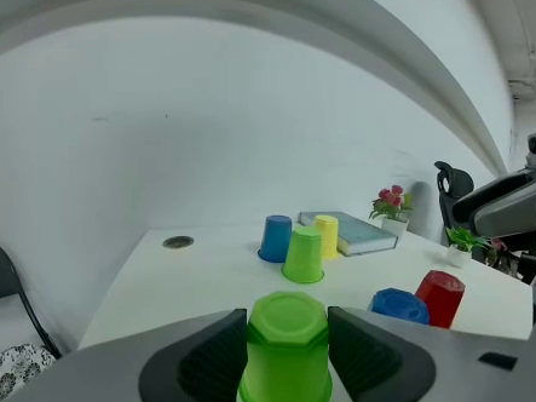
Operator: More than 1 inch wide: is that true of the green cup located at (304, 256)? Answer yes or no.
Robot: yes
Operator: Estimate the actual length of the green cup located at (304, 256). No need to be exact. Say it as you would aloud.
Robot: three inches
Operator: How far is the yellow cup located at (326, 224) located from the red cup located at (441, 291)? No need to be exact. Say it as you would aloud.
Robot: nine inches
